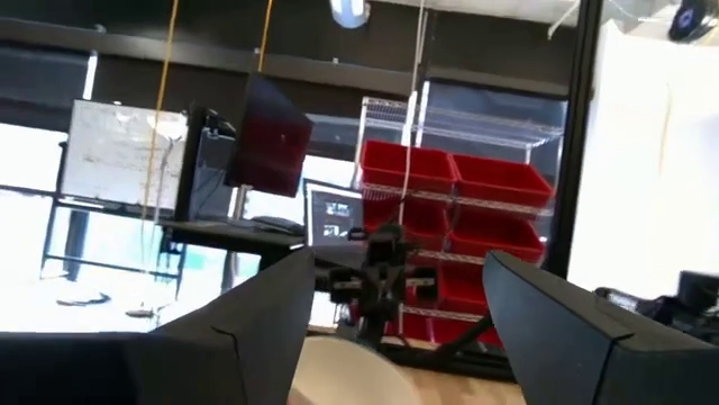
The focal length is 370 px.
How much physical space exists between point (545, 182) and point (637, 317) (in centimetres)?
236.9

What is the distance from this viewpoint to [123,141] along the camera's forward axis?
337.5cm

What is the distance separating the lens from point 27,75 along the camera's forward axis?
3633 mm

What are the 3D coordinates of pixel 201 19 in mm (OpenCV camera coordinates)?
(-1640, -1899, 3669)

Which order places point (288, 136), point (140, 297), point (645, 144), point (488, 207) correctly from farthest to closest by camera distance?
point (140, 297), point (645, 144), point (488, 207), point (288, 136)

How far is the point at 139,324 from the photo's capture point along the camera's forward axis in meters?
2.916

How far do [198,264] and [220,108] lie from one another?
5.040 ft

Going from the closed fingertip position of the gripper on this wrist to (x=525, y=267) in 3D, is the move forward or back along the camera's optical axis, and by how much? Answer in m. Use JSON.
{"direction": "back", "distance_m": 0.020}

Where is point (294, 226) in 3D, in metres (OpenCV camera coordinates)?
(-0.263, 0.079, 1.413)

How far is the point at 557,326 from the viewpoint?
0.232 feet

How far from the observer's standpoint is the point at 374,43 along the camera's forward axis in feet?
12.098

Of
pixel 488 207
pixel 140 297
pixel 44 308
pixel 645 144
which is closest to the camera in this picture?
pixel 488 207

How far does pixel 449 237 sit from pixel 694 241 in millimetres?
1600

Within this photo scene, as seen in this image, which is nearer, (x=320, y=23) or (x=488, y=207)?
(x=488, y=207)

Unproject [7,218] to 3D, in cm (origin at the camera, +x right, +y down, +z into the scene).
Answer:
(-335.3, 11.7, 339.7)

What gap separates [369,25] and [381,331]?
362.6cm

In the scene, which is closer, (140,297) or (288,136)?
(288,136)

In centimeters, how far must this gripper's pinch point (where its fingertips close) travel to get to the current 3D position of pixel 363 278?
52.1

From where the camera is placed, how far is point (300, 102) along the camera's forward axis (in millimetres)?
3610

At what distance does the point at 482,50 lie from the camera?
12.025 feet

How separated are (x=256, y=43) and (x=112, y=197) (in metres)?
2.028

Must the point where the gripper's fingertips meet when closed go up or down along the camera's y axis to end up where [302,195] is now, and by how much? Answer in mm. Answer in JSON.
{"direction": "up", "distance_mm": 59}

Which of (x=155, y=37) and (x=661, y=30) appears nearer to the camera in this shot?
(x=661, y=30)

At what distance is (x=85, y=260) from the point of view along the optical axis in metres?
3.462

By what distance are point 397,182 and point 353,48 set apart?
2124mm

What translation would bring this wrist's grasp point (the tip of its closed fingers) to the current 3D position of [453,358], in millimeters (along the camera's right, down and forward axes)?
(193, 321, 703)

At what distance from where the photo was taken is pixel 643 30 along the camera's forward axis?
2.548 m
